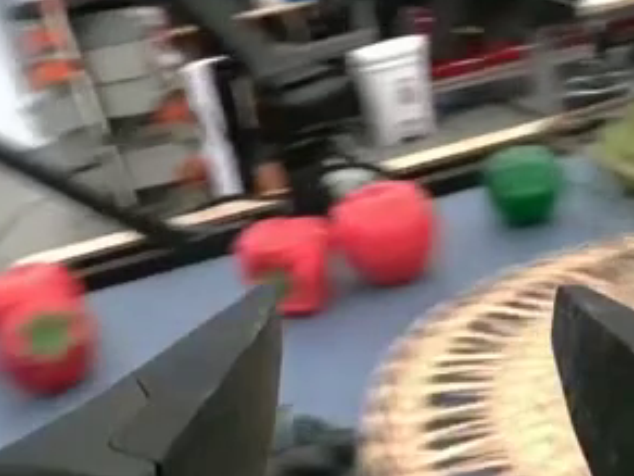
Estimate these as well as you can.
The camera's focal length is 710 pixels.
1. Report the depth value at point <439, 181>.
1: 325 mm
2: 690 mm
2
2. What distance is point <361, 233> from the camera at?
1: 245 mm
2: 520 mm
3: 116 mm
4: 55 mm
2
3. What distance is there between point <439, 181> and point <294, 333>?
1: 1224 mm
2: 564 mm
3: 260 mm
3
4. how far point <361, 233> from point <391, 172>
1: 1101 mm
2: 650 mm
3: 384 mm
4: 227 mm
4
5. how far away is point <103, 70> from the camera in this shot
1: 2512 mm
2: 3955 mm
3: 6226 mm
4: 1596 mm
1
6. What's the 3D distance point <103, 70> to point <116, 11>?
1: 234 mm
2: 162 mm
1
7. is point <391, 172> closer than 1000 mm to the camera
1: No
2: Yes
2
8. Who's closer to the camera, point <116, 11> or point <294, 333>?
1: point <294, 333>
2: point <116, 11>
1
